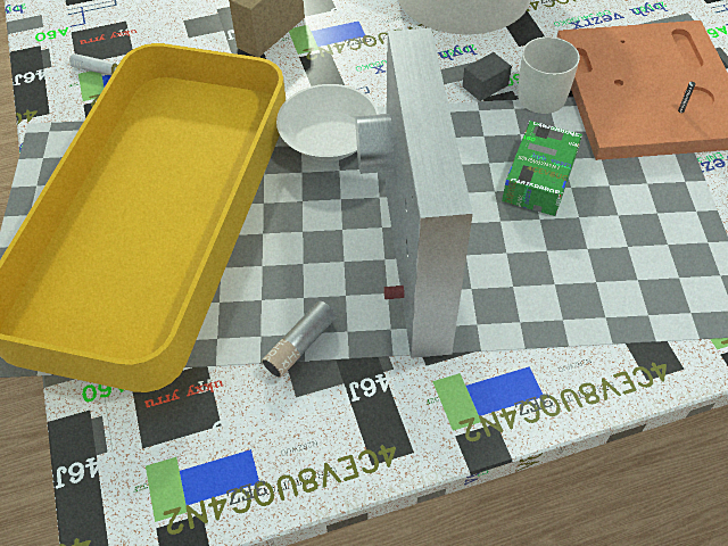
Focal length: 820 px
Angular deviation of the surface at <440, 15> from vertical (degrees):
10°
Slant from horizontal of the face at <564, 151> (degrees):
0°
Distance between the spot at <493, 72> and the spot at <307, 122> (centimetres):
19.4 centimeters
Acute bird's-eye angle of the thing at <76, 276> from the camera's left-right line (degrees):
77°
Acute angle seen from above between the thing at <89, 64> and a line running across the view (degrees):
18°
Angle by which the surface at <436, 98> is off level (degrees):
0°
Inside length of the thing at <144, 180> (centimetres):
34.7 centimeters
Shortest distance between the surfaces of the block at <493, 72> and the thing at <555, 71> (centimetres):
1.0 centimeters
